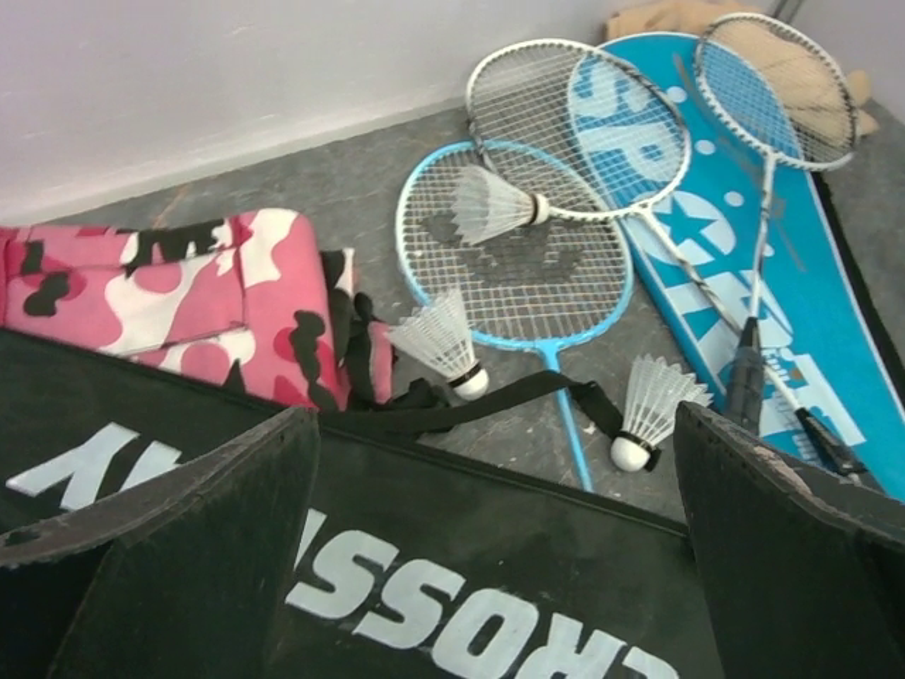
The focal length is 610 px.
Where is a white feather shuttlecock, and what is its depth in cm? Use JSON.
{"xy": [494, 208], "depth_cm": 47.7}
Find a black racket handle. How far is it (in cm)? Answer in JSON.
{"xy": [744, 389], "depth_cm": 43.2}
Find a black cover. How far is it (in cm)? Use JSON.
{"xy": [448, 543], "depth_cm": 35.9}
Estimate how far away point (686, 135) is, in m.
0.587
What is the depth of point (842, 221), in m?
0.628
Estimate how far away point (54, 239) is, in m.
0.417
